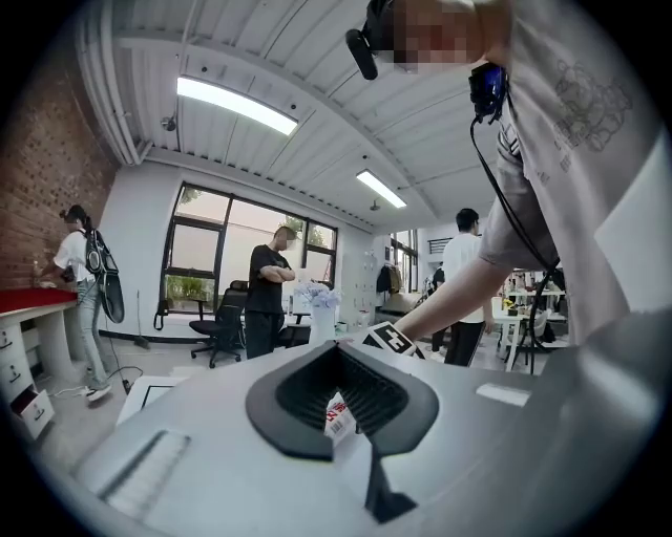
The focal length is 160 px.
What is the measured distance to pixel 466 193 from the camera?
2438 millimetres

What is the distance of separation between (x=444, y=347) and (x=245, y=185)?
4641mm

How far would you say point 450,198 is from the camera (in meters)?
2.736

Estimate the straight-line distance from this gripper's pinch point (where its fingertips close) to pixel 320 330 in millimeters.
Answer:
399

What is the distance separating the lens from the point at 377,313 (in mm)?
4514

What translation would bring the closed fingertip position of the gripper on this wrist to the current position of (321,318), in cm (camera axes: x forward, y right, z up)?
(36.5, -4.7, -11.7)

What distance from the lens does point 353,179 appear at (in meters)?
2.632

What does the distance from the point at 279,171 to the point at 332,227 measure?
2.054m

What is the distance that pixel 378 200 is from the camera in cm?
328.2

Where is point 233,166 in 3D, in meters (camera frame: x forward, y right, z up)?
(2.197, -1.734, 1.687)

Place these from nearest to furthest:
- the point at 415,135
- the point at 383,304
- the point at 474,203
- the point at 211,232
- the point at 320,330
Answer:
the point at 320,330 < the point at 415,135 < the point at 211,232 < the point at 474,203 < the point at 383,304

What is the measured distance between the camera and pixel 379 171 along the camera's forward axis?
231.9cm

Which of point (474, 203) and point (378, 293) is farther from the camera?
point (378, 293)

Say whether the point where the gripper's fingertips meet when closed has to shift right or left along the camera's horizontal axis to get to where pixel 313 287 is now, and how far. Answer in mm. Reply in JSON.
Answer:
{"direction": "left", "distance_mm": 73}

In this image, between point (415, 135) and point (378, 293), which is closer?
point (415, 135)

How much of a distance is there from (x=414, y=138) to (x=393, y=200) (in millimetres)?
1067

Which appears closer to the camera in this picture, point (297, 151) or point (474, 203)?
point (297, 151)

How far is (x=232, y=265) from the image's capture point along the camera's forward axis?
2.590 m

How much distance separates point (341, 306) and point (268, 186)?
10.114 ft

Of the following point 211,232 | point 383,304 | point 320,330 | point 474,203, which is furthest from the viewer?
point 383,304

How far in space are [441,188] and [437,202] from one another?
0.589m

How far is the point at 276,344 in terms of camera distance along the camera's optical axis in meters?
1.563

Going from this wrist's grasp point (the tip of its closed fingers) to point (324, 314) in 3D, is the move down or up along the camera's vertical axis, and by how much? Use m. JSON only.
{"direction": "down", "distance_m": 0.103}

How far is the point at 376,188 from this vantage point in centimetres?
219.9

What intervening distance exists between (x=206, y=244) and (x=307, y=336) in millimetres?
2311

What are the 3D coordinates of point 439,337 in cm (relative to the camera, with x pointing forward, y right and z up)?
(203.4, 161.0, -113.0)

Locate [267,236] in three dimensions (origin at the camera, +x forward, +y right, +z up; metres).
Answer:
(3.069, -1.372, 0.560)
